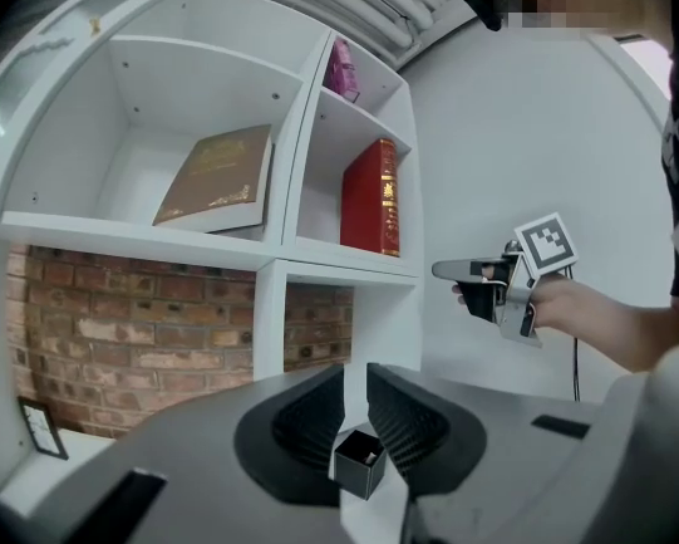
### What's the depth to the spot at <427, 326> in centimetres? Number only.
68.6

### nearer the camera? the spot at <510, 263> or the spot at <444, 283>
spot at <510, 263>

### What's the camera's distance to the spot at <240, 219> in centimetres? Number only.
22.2

